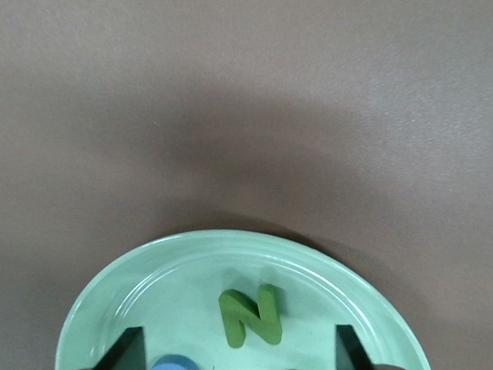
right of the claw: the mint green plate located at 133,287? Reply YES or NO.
NO
